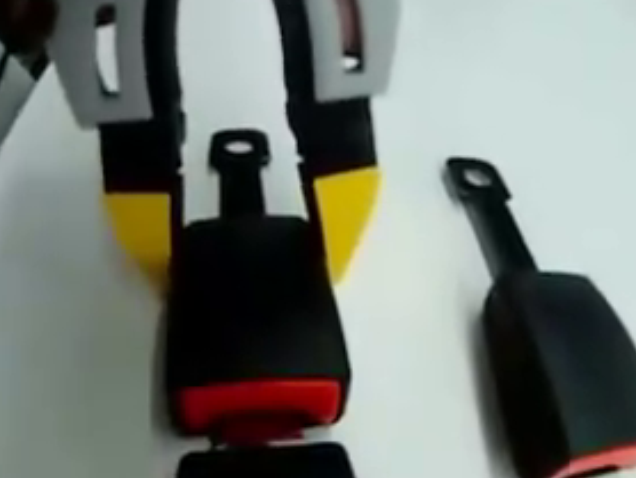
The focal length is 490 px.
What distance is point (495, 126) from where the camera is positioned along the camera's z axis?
0.891 feet

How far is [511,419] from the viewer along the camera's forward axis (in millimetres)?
140

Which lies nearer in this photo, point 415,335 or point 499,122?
point 415,335

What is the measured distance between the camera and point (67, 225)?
195mm

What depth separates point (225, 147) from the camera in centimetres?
22.8

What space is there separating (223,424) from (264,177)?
4.85 inches

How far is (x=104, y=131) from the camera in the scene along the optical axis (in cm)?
12.8

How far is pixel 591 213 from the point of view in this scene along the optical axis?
9.06 inches

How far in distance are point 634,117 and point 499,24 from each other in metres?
0.153

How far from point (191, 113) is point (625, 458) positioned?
0.833 feet

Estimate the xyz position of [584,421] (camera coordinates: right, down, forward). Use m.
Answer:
(0.079, 0.048, 0.119)

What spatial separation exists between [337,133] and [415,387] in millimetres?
85

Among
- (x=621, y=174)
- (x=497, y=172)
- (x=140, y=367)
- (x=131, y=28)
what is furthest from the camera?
(x=621, y=174)

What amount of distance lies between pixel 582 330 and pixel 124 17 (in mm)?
165

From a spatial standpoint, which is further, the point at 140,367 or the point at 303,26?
the point at 140,367

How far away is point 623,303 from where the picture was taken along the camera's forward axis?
0.192 m

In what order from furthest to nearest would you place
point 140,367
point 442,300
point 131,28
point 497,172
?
point 497,172 → point 442,300 → point 140,367 → point 131,28

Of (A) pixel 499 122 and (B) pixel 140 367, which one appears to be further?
(A) pixel 499 122

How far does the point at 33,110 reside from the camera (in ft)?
0.861

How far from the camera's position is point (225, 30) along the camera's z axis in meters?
0.337

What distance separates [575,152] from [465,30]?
16.8cm

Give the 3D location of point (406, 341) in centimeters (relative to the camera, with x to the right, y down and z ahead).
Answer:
(3.2, 3.5, 16.7)

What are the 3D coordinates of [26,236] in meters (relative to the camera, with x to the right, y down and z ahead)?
(-0.128, -0.006, 0.189)
